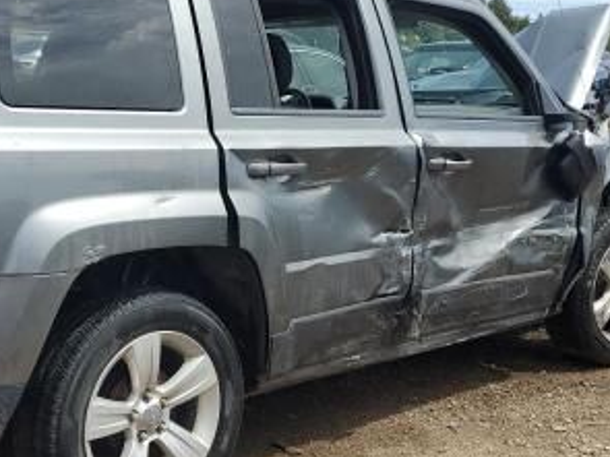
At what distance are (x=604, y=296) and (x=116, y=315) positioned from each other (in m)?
3.04

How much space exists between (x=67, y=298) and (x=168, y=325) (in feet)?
1.13

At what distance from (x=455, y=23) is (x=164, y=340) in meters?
2.08

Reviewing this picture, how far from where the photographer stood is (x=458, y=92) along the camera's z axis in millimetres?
4610

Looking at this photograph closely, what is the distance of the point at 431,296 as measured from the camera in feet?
14.1

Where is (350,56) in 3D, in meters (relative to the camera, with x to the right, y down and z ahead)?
(0.17, -0.65, 4.09)

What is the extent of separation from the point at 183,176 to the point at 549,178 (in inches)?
85.6

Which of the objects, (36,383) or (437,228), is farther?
(437,228)

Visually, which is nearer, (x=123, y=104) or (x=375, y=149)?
(x=123, y=104)

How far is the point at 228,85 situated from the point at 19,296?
105 cm

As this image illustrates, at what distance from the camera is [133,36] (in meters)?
3.27

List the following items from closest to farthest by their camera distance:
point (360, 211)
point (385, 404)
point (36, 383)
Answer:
point (36, 383)
point (360, 211)
point (385, 404)

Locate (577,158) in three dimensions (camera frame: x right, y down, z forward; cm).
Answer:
(121, -32, 497)

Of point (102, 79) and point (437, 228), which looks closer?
point (102, 79)

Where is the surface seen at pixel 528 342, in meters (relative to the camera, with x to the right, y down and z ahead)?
(1.20, 0.62, 5.96)

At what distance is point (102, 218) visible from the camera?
120 inches

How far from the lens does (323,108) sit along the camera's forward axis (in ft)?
12.8

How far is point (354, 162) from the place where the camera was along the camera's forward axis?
12.7 feet

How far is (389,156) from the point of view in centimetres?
401

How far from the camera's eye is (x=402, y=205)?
410 cm

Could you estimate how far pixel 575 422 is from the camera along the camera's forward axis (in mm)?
4769

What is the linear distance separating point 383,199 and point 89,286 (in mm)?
1274

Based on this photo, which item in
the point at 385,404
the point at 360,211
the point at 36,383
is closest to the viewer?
the point at 36,383
